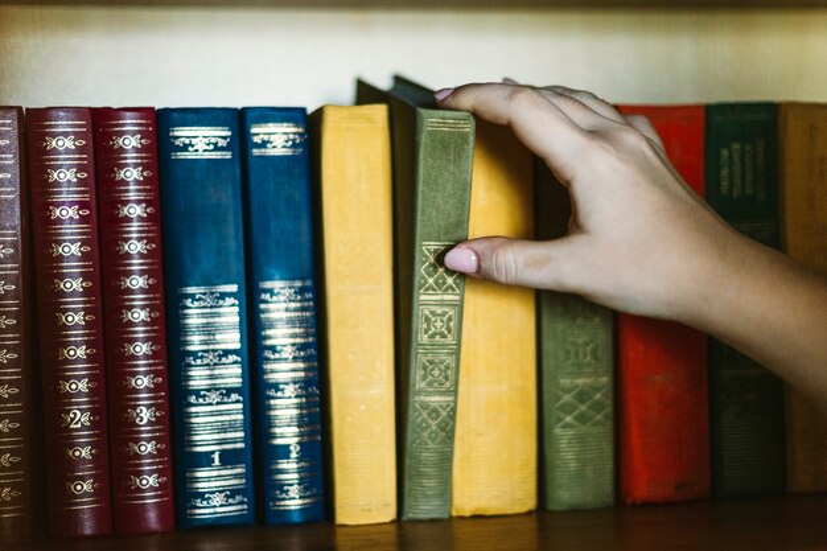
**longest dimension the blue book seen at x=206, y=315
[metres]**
Around 0.200 metres.

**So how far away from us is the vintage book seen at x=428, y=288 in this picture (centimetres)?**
Around 71.4 centimetres.

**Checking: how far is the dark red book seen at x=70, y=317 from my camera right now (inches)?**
Around 28.0 inches.

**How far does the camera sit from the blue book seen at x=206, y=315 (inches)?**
Around 28.4 inches.

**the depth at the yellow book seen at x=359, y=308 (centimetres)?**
Around 72.9 centimetres.

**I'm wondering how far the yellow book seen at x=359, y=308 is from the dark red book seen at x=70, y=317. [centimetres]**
Around 13.9 centimetres.

